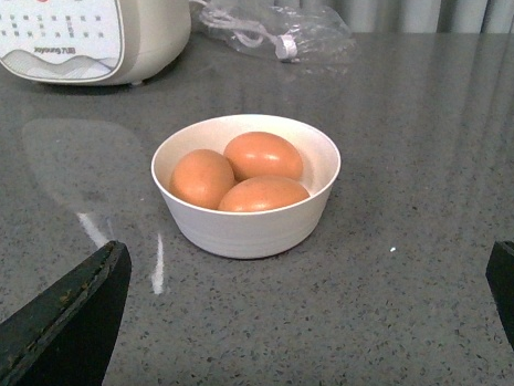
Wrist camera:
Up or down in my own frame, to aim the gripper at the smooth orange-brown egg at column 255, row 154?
down
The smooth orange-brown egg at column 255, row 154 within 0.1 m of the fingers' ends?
nope
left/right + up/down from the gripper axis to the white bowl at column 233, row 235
left by 0.026 m, then down by 0.090 m
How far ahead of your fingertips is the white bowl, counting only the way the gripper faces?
0.112 m
